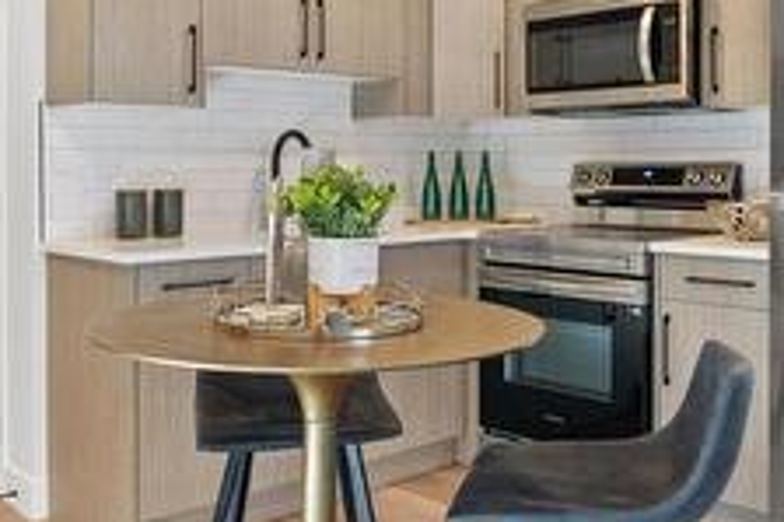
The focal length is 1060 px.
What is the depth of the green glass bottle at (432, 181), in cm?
458.2
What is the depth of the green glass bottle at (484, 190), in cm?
459.4
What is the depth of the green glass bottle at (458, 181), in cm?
458.6
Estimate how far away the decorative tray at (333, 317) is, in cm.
187.0
